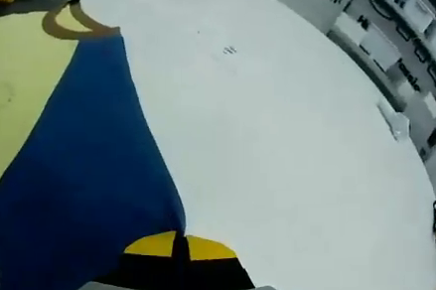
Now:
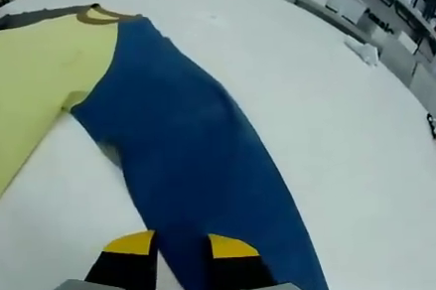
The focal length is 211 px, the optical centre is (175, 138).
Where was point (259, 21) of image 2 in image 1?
[290, 64]
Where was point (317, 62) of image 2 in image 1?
[347, 146]
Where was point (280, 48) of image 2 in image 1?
[308, 120]
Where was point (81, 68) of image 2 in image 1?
[0, 125]
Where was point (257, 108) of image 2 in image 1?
hidden
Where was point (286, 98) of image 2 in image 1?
[285, 236]
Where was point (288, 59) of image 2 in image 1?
[313, 144]
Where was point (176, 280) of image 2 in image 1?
out of view
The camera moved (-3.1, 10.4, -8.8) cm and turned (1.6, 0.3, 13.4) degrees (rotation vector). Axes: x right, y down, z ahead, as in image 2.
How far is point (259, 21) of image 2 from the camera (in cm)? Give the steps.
Match in image 1: (290, 64)
Lens distortion: too large to triangulate
Estimated depth ≈ 37.9 cm
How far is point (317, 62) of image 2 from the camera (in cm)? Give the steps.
Match in image 1: (347, 146)
Lens distortion: too large to triangulate
Estimated depth ≈ 30.7 cm
